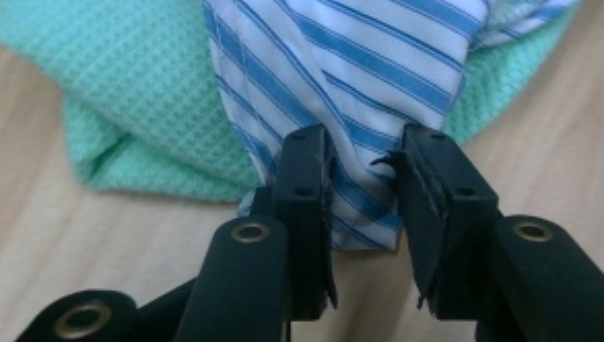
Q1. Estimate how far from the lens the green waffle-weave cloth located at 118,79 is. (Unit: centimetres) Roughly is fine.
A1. Maybe 10 centimetres.

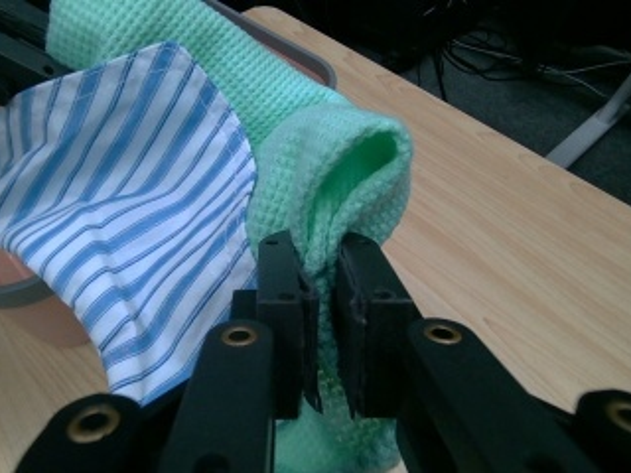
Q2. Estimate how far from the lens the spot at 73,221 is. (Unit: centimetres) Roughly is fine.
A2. Maybe 11 centimetres.

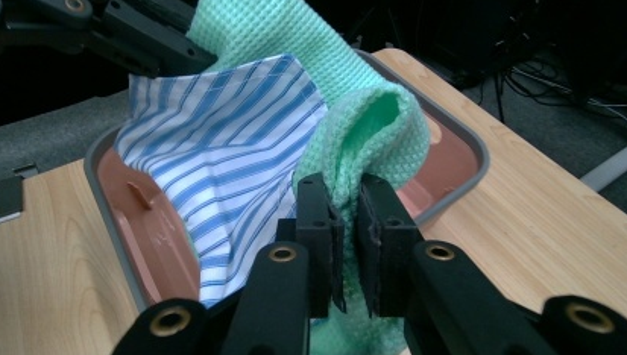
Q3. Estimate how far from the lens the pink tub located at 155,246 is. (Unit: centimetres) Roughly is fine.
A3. Maybe 29 centimetres.

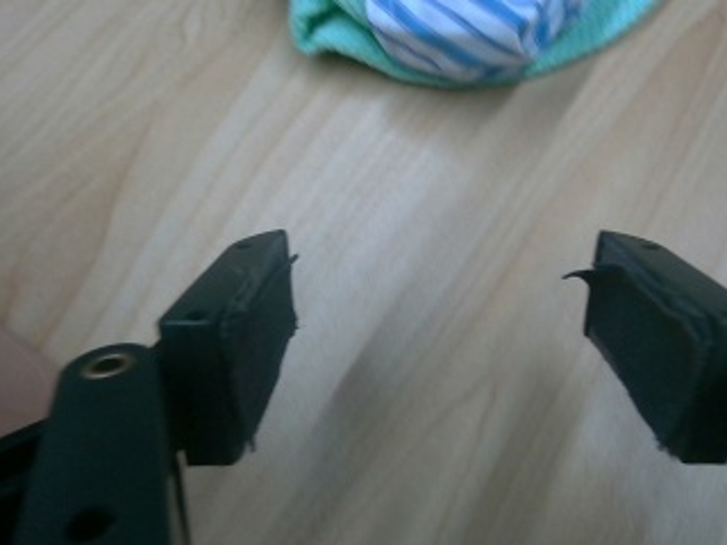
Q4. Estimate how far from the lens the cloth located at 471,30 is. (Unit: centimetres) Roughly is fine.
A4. Maybe 14 centimetres.

